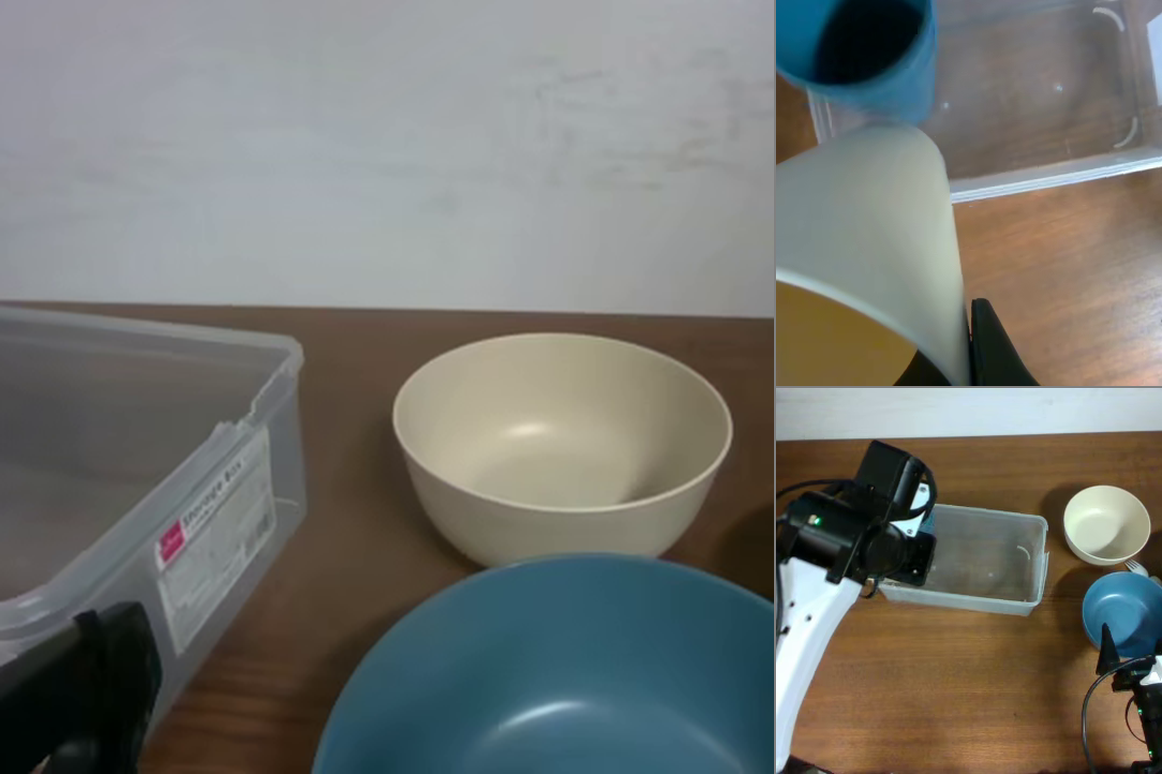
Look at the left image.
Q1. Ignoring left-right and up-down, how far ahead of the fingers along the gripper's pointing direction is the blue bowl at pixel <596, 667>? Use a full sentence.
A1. Along the tool axis, the blue bowl at pixel <596, 667> sits beyond the tool tip by 124 mm.

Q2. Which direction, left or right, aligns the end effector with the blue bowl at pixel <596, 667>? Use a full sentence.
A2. Compared with the jaws, the blue bowl at pixel <596, 667> is off to the right.

